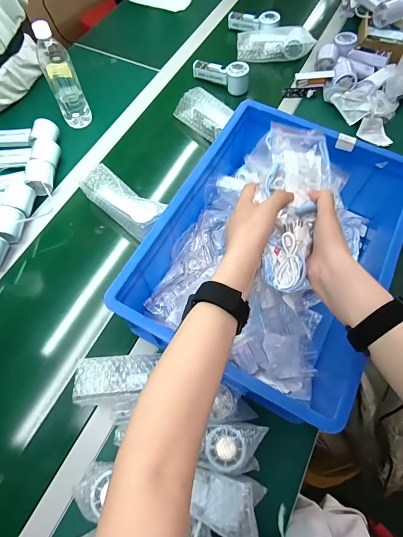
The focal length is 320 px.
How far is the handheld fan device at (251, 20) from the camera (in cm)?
93.5
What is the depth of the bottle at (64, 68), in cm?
72.2
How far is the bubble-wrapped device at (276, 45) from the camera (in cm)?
90.7
